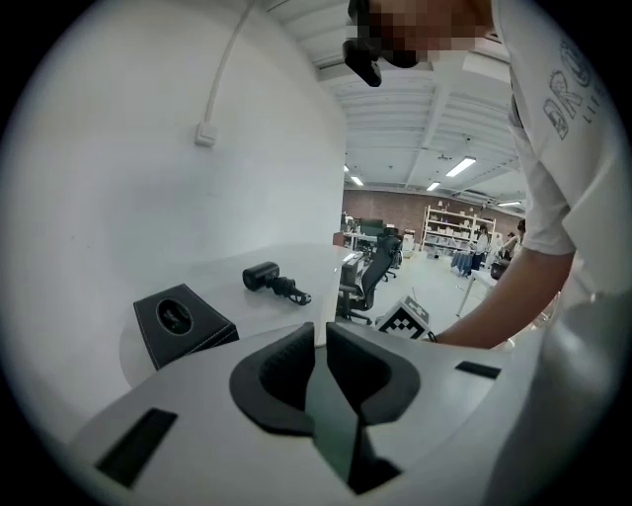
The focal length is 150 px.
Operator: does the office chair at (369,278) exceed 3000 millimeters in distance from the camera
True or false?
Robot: False
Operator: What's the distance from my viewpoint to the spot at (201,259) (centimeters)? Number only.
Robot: 58.0
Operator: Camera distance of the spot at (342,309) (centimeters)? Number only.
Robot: 147.2
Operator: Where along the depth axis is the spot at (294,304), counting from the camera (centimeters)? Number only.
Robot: 40.1
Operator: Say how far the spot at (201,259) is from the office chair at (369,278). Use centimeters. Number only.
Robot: 153.1
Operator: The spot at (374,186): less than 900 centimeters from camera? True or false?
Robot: True
